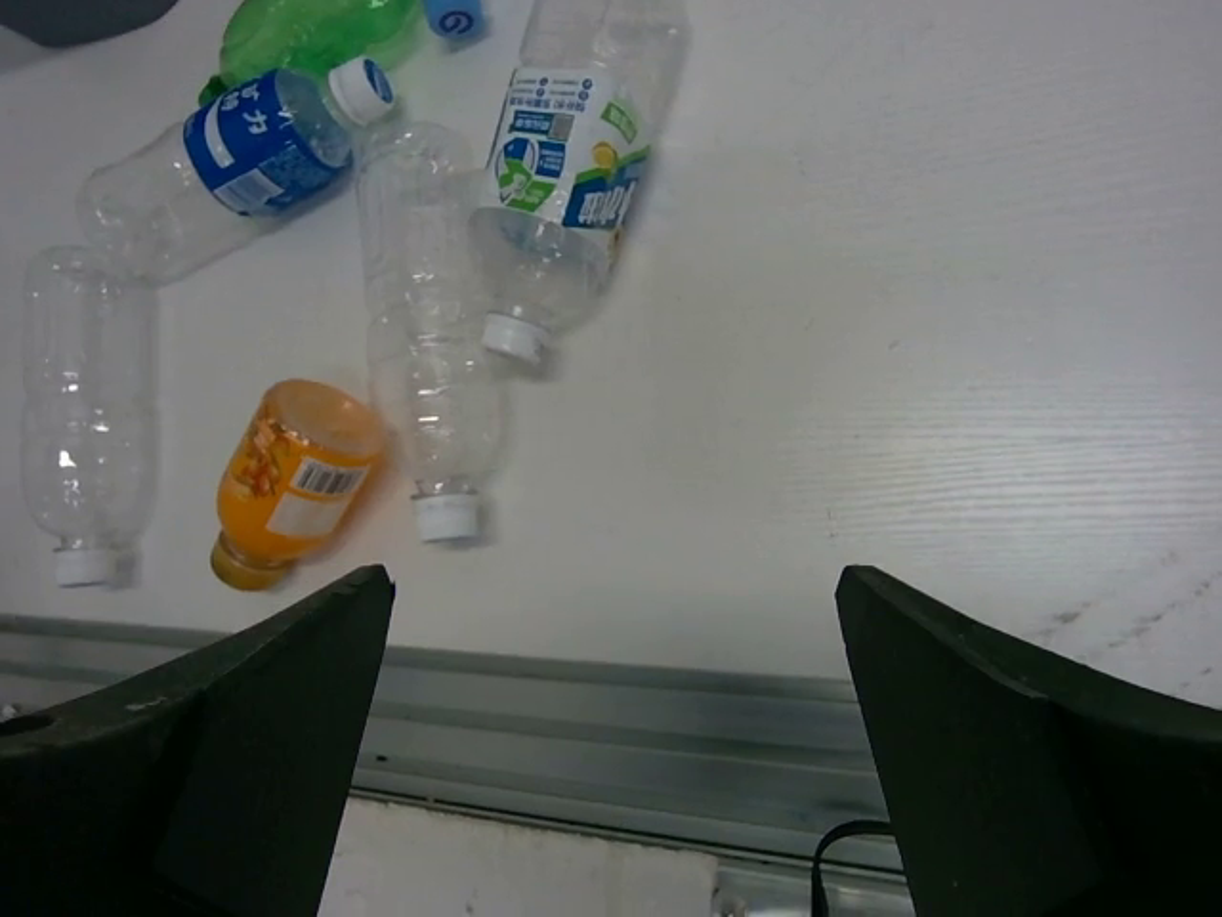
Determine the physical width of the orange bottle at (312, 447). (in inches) 2.4 inches, roughly.
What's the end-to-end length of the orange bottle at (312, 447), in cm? Maybe 12.3 centimeters.
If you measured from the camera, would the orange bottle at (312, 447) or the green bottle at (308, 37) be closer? That's the orange bottle.
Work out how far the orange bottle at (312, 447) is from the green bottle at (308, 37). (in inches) Roughly 10.0 inches.
